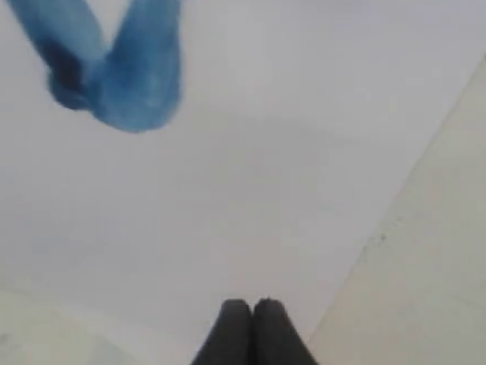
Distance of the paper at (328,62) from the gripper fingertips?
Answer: 3.7 inches
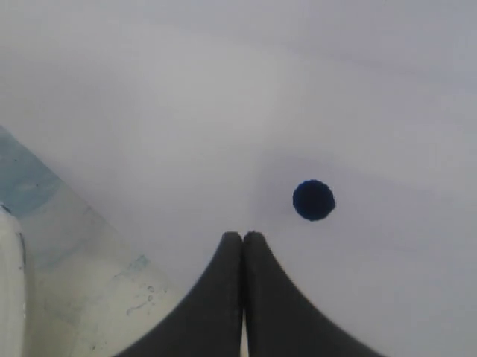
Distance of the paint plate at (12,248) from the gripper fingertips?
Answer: 3.1 inches
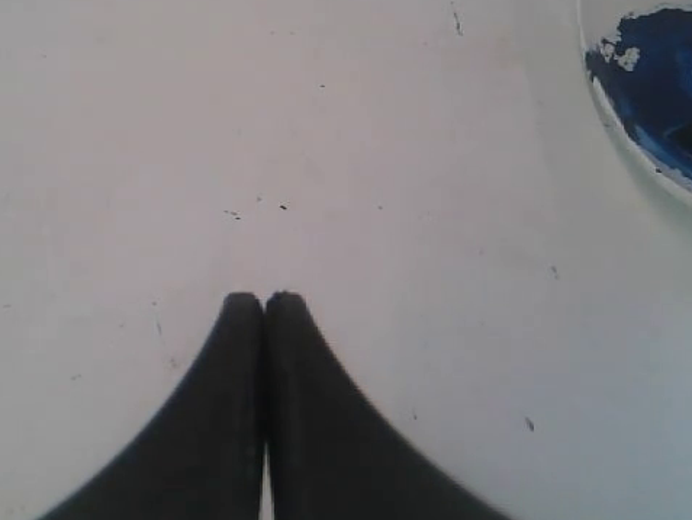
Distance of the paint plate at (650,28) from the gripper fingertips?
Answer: 16.1 inches
